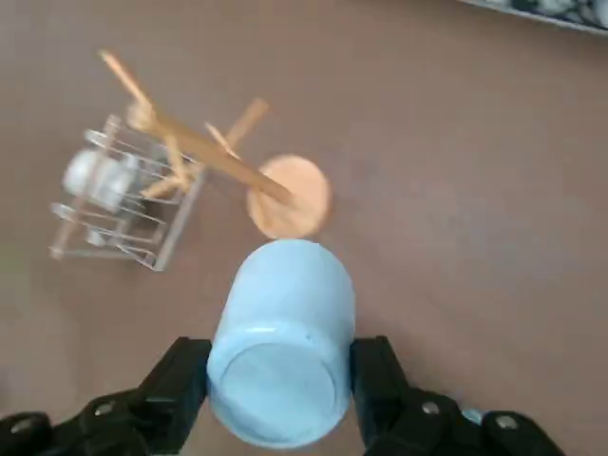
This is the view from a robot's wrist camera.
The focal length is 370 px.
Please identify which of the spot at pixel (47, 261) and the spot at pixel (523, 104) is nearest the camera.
the spot at pixel (523, 104)
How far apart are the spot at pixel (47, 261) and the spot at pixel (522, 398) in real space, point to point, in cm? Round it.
97 cm
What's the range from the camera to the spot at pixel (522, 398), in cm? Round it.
49 cm
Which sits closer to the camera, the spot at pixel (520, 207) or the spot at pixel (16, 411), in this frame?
the spot at pixel (520, 207)
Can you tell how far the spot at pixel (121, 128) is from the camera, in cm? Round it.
81 cm
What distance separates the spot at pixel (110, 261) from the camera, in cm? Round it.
78 cm
